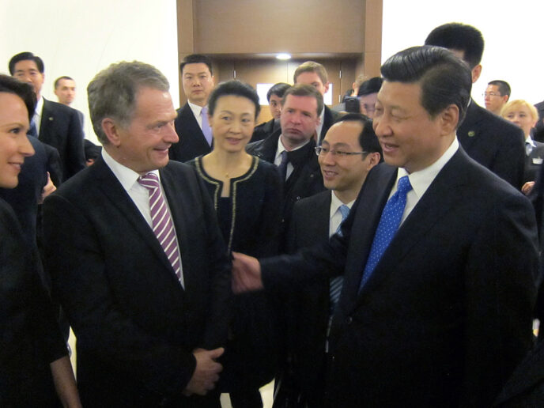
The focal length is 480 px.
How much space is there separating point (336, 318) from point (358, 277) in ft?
0.58

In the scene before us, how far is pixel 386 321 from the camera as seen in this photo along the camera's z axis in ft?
4.78

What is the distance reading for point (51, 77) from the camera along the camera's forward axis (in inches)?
261

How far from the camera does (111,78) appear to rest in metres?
1.54

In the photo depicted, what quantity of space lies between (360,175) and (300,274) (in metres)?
0.62

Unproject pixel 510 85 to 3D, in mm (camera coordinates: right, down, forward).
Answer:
(3447, -1709, 6971)

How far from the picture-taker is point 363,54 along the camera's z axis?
7.21 m

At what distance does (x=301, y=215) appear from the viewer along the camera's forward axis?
7.17ft

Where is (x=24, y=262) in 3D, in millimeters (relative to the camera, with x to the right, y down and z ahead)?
(-749, 179, 1459)

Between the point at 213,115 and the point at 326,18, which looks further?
the point at 326,18

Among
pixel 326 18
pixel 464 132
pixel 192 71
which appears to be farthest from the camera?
pixel 326 18

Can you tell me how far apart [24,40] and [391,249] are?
6.77 metres

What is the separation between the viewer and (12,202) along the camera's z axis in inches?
101

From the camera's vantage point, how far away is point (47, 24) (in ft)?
21.5

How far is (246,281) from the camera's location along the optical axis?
188 cm

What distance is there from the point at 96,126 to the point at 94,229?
356mm

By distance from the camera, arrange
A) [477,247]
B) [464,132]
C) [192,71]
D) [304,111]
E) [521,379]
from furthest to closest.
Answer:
[192,71], [304,111], [464,132], [477,247], [521,379]

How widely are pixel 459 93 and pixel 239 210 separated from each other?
3.77 feet

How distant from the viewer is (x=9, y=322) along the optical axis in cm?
138

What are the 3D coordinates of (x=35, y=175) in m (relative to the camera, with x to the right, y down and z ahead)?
(-1.32, -0.16, 2.69)

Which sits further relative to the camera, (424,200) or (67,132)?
(67,132)

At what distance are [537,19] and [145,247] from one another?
23.9ft

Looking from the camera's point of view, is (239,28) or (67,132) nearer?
(67,132)
